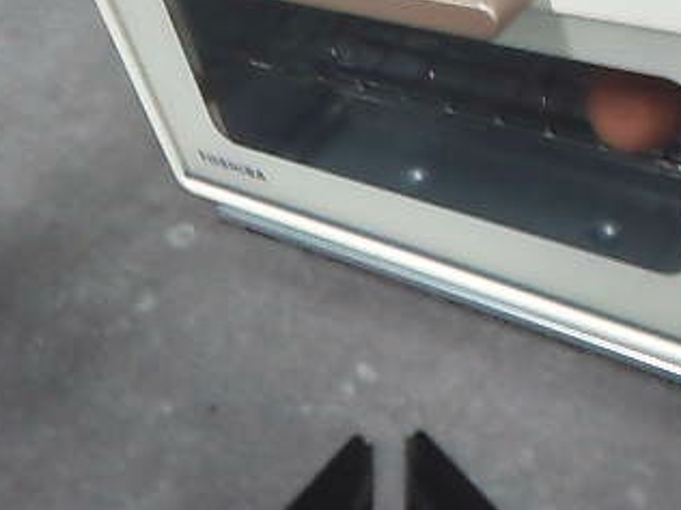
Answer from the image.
Input: I want to know how far point column 240, row 371 is from the camera.
Output: 17.4 inches
Input: depth from camera for the oven near column 580, row 20
Output: 11.1 inches
Input: Camera distance of point column 246, row 412?
Output: 16.7 inches
Input: Point column 65, row 78 and point column 283, row 313: which one is nearer to the camera?
Output: Point column 283, row 313
